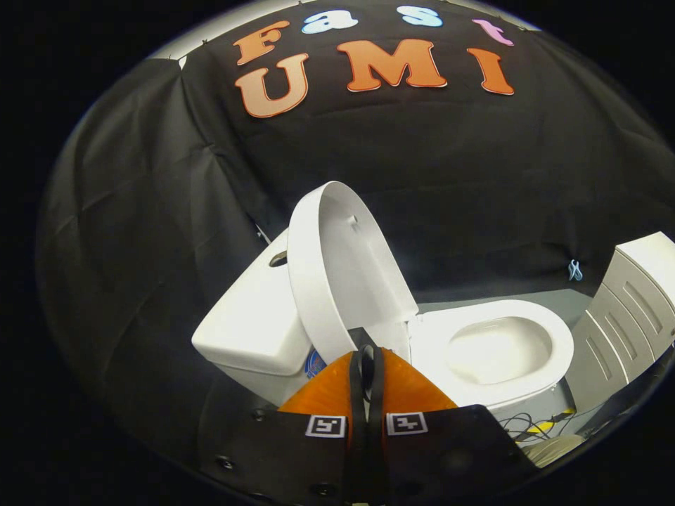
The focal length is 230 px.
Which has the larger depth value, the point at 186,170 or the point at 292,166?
the point at 292,166
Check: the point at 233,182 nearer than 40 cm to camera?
no
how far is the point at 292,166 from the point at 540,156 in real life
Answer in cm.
approximately 101.3 cm
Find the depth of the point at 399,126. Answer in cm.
approximately 66.5 cm
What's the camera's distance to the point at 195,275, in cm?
approximately 69.7 cm
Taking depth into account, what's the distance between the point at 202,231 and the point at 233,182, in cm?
approximately 27.0 cm
